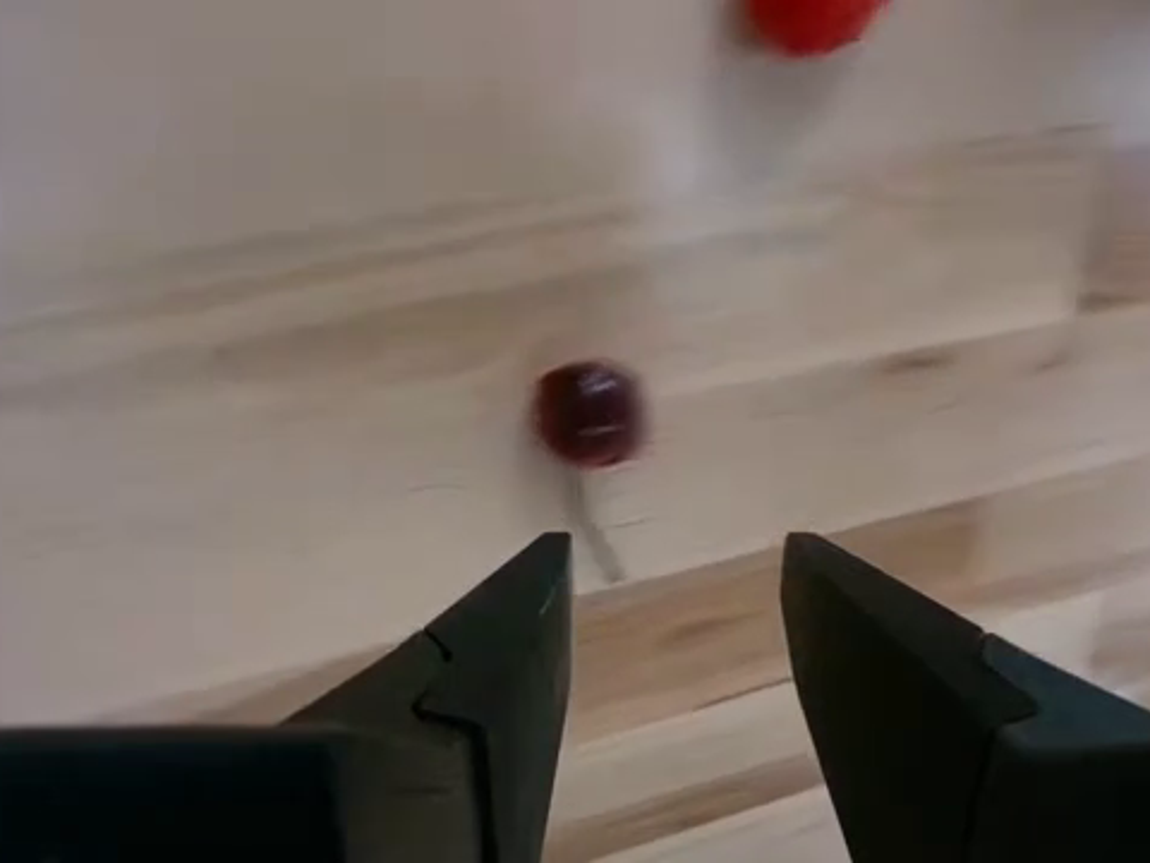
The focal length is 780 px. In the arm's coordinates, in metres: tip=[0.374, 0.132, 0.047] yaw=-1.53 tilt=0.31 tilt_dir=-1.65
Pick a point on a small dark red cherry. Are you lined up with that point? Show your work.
Small dark red cherry: at (585, 408)
Going straight down, the gripper lands at: (608, 461)
Gap right in the image ~ -0.005 m
Gap up in the image ~ 0.010 m
Image right, in the arm's axes = (cos(yaw), sin(yaw)) = (cos(-1.53), sin(-1.53)) = (0.041, -0.999)
Image up, in the arm's axes = (-sin(yaw), cos(yaw)) = (0.999, 0.041)
Move = gap right * image right + gap up * image up = -0.005 * (0.041, -0.999) + 0.010 * (0.999, 0.041) = (0.010, 0.005) m
New position = tip + move = (0.374, 0.132) + (0.010, 0.005) = (0.384, 0.137) m
Distance to move = sqrt(0.010**2 + 0.005**2) = 0.011 m
Lined up (within 0.02 m)? 0.011 < 0.02, so yes
